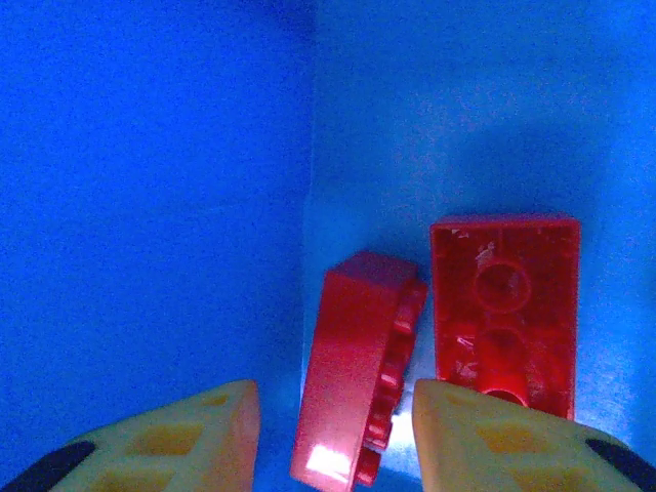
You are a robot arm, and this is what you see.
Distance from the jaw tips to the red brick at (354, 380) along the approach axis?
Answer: ~1.3 cm
